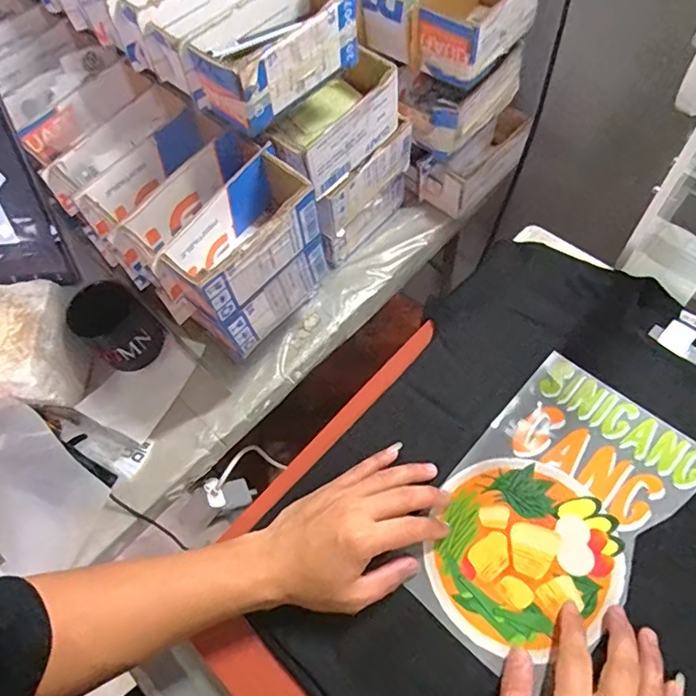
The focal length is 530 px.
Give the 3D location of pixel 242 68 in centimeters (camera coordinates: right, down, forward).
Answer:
(-8.9, -23.7, 44.8)

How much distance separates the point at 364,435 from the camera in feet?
1.590

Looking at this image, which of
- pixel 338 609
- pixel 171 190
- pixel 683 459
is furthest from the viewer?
pixel 171 190

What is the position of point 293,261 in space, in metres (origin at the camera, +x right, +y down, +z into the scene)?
(-0.059, -0.092, 0.565)

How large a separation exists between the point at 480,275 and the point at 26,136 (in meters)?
0.515

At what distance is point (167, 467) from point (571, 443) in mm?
450

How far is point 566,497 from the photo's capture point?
1.476 feet

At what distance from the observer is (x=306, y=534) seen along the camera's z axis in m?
0.412

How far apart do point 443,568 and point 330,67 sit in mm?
482

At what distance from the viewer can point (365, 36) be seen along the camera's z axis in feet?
2.249

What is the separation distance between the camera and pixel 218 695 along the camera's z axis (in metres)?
0.427

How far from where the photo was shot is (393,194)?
2.411 ft

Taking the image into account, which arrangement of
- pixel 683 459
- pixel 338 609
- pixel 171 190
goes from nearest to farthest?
pixel 338 609
pixel 683 459
pixel 171 190

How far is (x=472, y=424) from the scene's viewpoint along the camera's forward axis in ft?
1.602

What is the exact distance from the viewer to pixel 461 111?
0.651 m

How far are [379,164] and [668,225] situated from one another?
15.62 inches

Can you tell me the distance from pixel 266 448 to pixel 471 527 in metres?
0.373

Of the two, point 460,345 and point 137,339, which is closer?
point 460,345

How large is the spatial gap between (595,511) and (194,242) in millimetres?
437

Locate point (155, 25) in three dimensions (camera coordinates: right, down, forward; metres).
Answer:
(-0.180, -0.303, 0.494)

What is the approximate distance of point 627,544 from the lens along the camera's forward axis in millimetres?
429

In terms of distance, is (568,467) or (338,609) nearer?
(338,609)

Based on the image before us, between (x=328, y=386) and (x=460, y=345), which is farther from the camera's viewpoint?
(x=328, y=386)
